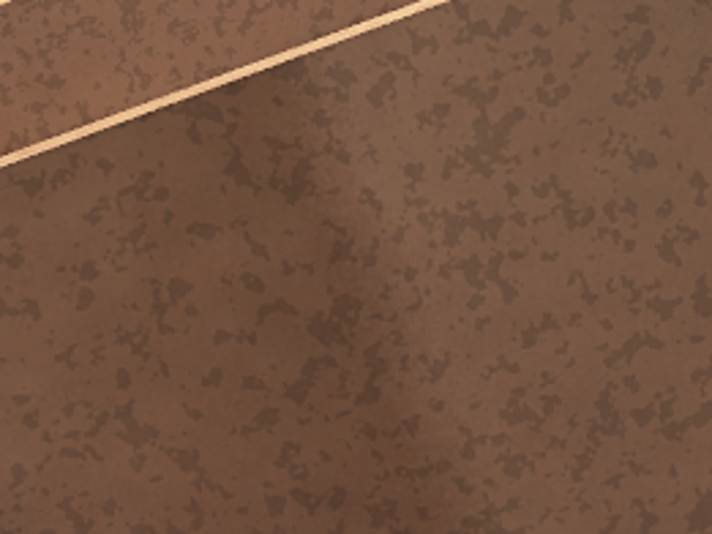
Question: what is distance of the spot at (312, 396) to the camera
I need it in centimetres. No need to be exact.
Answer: 51 cm

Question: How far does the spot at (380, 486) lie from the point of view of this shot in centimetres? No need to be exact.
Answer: 51 cm

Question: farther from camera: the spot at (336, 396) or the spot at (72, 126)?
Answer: The spot at (72, 126)

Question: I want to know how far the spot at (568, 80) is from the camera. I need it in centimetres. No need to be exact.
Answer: 50 cm

